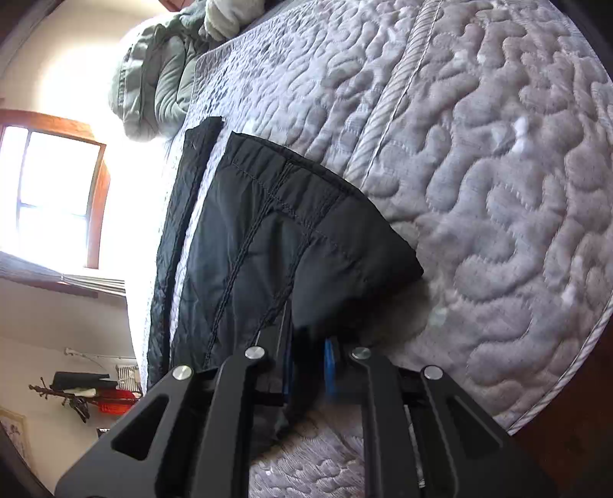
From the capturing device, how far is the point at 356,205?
4.21 inches

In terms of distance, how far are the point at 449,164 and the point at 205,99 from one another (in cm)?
54.3

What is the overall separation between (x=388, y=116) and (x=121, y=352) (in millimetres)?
3418

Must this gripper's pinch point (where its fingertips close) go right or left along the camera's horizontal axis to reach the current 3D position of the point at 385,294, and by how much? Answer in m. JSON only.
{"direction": "right", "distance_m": 0.032}

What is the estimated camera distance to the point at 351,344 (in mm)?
82

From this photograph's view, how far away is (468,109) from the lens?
0.266ft

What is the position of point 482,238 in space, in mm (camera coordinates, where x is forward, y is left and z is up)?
(74, -69, 4)

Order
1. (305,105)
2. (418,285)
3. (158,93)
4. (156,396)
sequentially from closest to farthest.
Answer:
(156,396) < (418,285) < (305,105) < (158,93)

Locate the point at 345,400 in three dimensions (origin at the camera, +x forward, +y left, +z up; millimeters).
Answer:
(61, -11, -47)

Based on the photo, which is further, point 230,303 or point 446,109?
point 230,303

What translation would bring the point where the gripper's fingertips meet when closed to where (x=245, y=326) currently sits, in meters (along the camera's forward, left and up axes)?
(0.024, 0.045, -0.016)

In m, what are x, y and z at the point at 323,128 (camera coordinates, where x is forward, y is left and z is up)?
(0.146, -0.011, 0.083)

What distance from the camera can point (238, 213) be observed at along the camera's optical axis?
0.538 ft

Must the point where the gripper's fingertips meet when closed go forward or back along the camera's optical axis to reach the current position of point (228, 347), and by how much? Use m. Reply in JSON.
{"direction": "forward", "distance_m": 0.046}

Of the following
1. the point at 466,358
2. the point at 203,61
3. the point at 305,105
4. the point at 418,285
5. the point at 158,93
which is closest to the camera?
the point at 466,358

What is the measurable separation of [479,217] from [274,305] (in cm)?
11.4

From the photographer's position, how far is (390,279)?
8.9 centimetres

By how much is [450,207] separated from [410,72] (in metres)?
0.093

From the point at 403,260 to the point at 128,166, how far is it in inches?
85.59

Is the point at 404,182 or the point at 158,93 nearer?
the point at 404,182

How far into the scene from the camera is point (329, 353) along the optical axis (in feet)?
0.262

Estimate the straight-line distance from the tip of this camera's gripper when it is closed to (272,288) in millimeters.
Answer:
27

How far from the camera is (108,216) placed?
1.503 meters

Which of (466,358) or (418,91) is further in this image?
(418,91)

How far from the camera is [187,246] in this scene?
29.9cm

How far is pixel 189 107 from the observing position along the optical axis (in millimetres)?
522

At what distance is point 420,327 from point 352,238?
0.164ft
